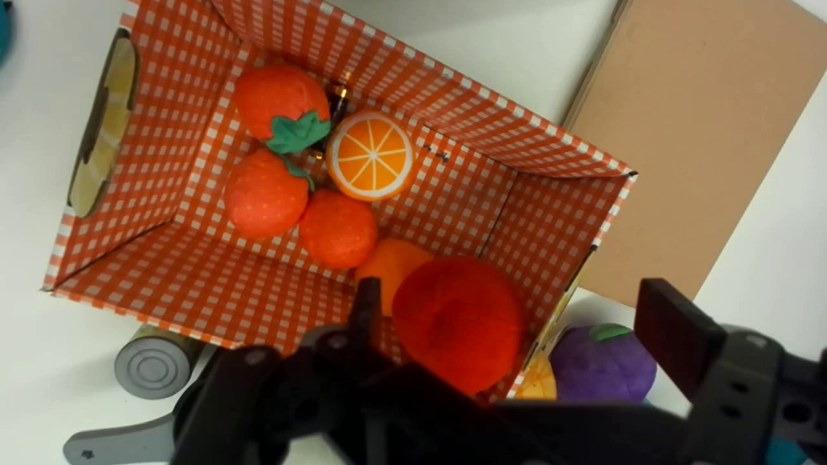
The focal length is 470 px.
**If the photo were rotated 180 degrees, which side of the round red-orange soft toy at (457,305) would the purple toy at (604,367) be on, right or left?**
left

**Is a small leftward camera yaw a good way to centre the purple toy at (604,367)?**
no

